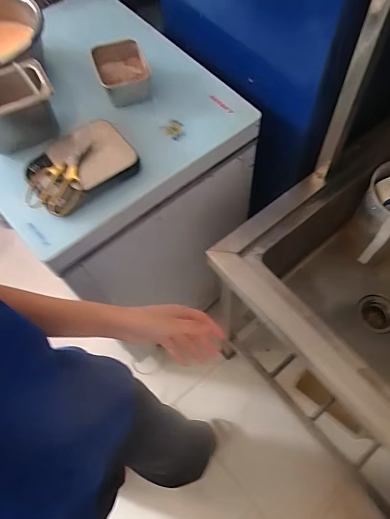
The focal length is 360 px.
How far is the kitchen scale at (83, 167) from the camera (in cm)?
67.7
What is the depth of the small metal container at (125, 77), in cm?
77.3
